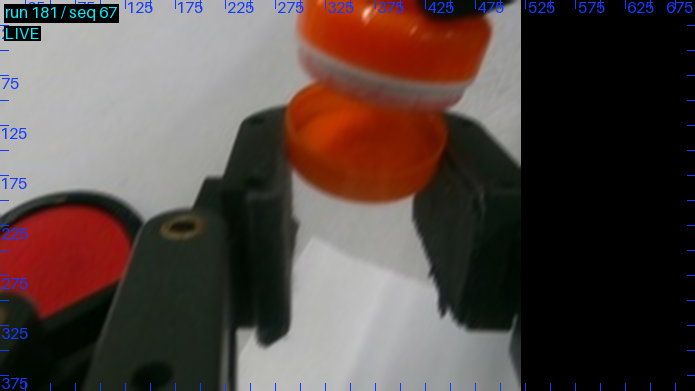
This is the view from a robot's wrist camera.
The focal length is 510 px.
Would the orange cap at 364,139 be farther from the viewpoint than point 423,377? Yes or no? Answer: no
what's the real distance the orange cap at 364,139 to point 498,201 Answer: 2.5 centimeters
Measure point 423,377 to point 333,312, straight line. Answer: 3.5 centimeters
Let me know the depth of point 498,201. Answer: 7.6 centimeters
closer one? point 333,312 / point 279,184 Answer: point 279,184
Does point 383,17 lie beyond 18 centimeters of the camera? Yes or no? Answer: no
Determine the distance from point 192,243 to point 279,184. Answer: 1.8 centimeters
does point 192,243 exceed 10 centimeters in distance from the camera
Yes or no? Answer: no
